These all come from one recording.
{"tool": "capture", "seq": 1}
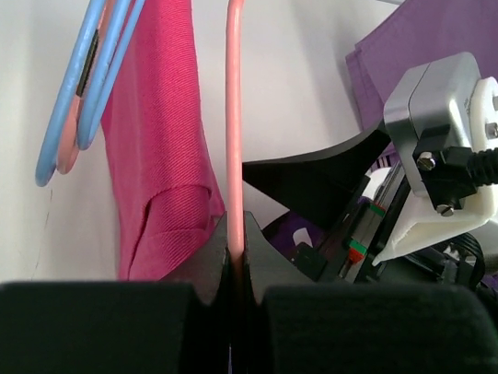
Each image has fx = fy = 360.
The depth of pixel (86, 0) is 473 mm.
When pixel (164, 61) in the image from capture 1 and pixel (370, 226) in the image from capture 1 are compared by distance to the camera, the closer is pixel (370, 226) in the image from capture 1.
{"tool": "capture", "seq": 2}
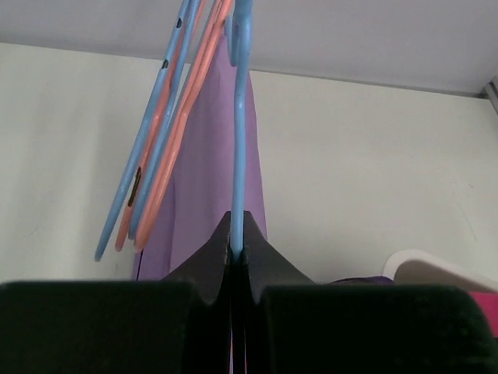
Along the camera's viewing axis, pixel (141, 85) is 601 mm out.
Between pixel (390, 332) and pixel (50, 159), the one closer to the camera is pixel (390, 332).
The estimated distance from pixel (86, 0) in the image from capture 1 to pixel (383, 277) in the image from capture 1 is 507 mm.
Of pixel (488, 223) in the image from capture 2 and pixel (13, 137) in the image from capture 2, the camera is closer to pixel (13, 137) in the image from capture 2.
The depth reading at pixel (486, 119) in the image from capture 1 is 127 mm.
